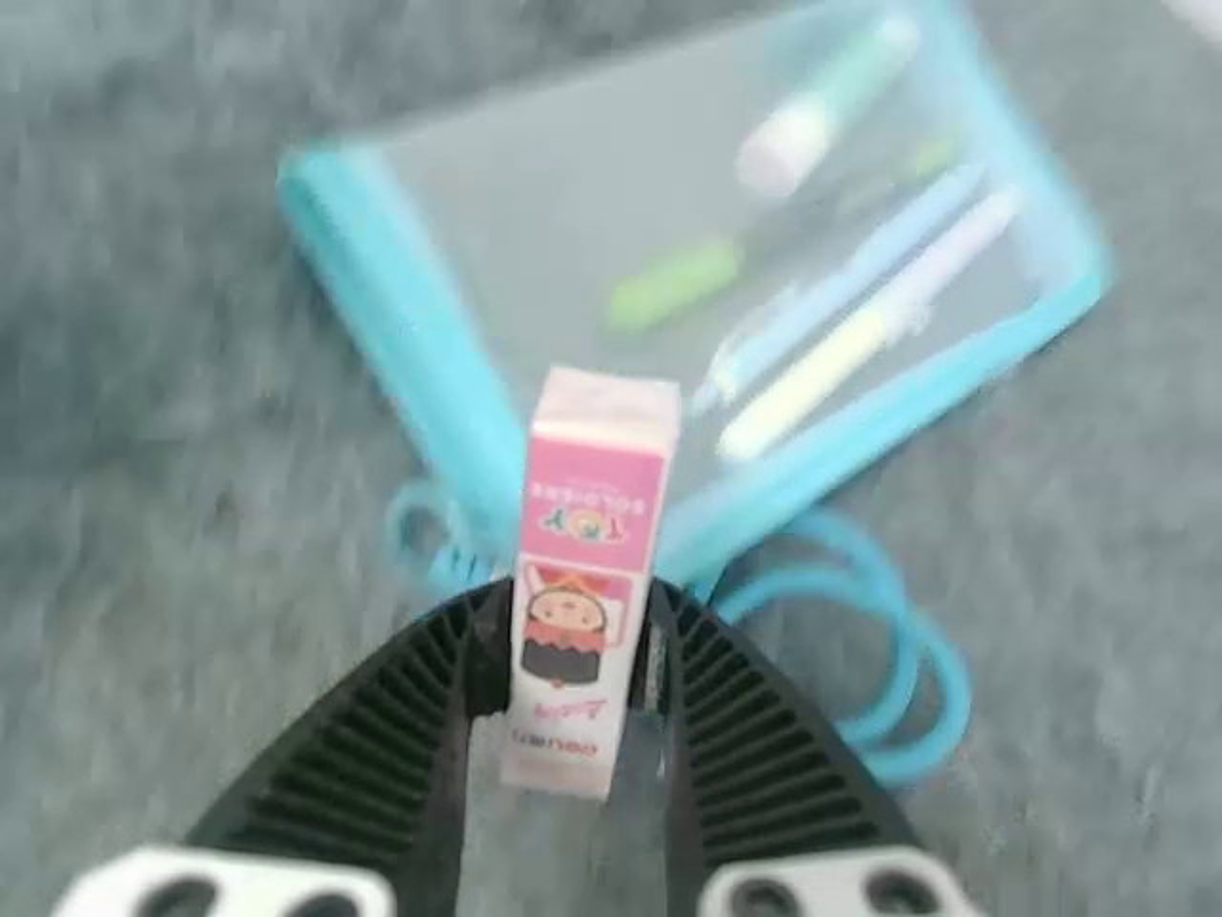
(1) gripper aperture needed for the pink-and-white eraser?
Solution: 1.7 cm
